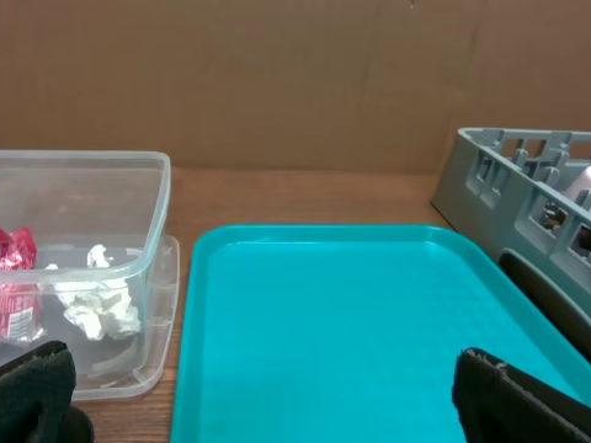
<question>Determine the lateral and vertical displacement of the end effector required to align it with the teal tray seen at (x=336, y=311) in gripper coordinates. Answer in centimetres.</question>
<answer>right: 6.2 cm, then down: 15.1 cm</answer>
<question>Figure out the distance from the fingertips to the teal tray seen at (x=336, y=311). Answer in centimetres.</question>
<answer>about 26.5 cm</answer>
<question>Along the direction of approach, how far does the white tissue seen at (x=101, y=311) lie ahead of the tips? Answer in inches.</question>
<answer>about 5.5 in</answer>
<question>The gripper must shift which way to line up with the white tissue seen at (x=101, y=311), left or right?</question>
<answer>left</answer>
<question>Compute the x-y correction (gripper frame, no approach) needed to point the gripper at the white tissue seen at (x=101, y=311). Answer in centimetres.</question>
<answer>left: 10.8 cm, then down: 9.7 cm</answer>
